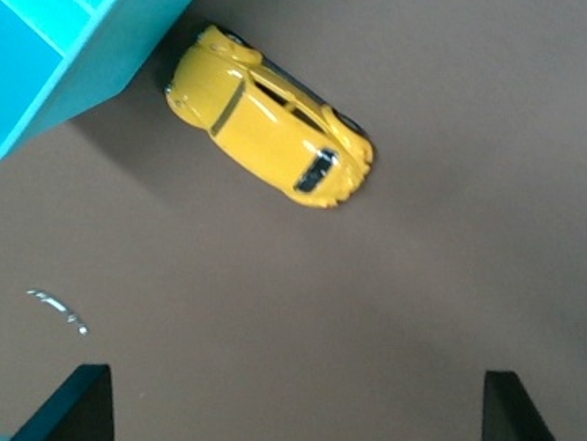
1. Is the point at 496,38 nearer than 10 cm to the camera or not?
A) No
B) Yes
A)
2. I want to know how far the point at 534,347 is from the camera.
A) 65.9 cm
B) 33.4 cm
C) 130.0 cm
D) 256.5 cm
B)
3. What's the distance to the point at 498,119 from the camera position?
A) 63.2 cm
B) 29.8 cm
B)
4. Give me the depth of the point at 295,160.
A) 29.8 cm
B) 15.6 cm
A)
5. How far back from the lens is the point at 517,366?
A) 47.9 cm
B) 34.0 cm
B)
